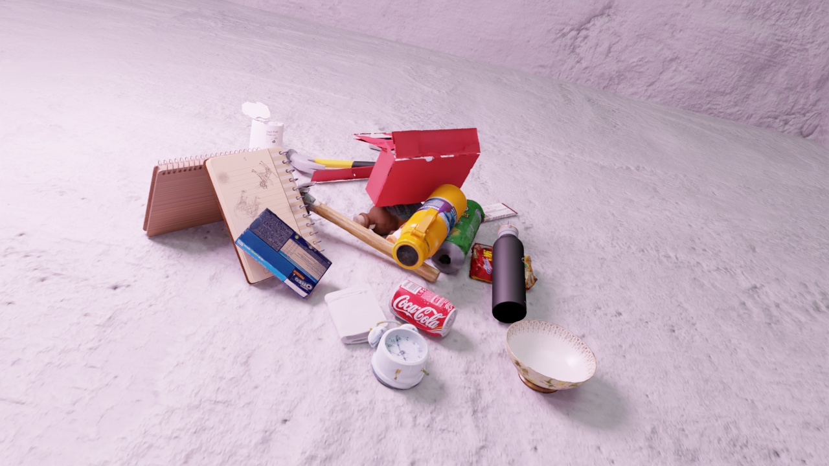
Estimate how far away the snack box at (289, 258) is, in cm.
100.5
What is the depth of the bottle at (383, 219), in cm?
124.1
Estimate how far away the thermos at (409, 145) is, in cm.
164.0
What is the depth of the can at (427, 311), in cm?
99.6
